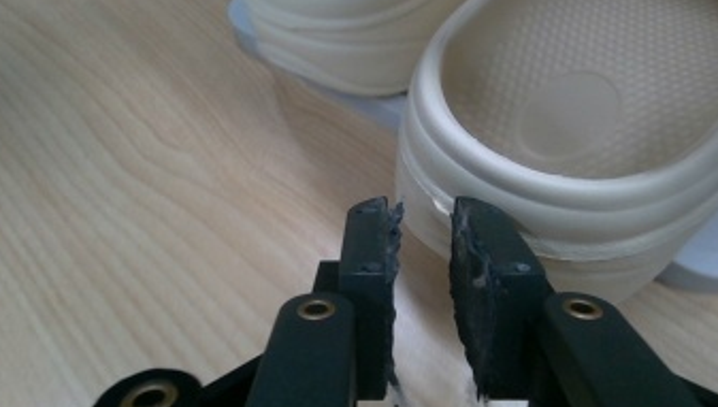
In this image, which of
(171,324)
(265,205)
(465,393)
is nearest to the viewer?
(465,393)

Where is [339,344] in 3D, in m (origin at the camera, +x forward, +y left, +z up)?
(0.064, 0.003, -0.020)

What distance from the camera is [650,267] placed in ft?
0.324

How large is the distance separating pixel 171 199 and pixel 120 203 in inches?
0.81

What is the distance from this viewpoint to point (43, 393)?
15.2 cm

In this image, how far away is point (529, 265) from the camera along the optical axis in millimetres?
73

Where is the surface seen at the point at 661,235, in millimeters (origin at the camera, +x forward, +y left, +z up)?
(89, -61, -6)

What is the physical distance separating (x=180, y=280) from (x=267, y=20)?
95mm

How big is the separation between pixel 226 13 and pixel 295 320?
214 millimetres

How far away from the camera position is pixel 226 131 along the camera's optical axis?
200mm

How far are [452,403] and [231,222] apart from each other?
0.101 m

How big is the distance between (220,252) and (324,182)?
46 millimetres

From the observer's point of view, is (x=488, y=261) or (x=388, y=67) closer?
(x=488, y=261)

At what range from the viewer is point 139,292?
16.6 centimetres

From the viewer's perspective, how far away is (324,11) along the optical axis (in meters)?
0.147

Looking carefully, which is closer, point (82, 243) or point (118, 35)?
point (82, 243)

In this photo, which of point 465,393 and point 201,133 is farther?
point 201,133

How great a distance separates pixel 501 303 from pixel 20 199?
0.662 feet

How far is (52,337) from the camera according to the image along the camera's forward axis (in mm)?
161

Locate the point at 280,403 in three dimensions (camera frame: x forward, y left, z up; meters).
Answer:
(0.054, 0.009, -0.023)

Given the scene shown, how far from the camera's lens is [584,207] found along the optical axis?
8.2 cm

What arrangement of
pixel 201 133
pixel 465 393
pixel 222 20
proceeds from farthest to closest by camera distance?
pixel 222 20 > pixel 201 133 > pixel 465 393

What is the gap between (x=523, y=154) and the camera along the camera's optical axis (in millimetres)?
116
